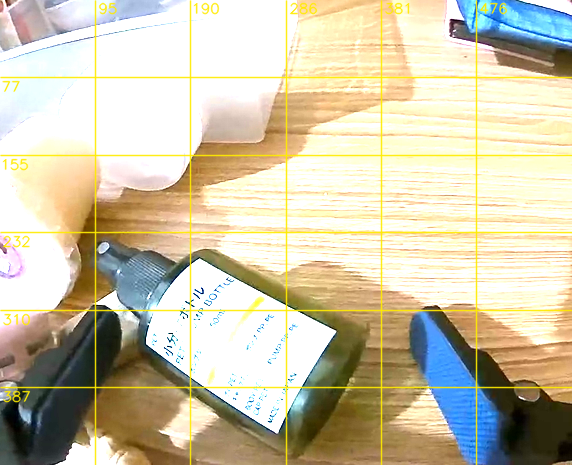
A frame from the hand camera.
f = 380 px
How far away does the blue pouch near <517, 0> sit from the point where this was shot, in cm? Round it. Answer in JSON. {"result_cm": 16}
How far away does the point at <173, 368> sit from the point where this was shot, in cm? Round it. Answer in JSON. {"result_cm": 9}
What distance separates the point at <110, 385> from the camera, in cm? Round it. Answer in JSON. {"result_cm": 12}
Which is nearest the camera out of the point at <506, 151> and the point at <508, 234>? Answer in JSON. {"result": "point at <508, 234>"}
